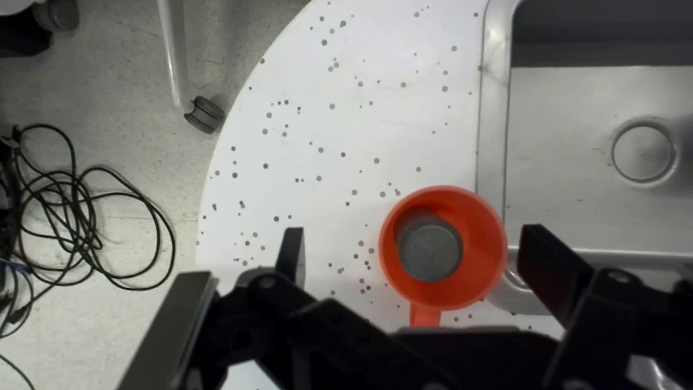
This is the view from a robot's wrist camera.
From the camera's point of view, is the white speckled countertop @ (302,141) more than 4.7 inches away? yes
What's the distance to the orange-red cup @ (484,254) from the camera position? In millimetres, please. 190 millimetres
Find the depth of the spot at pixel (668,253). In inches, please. 10.8 inches
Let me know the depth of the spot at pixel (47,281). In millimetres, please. 896 millimetres
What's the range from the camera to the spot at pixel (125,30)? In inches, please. 33.3 inches
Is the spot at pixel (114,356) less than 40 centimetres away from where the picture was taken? no
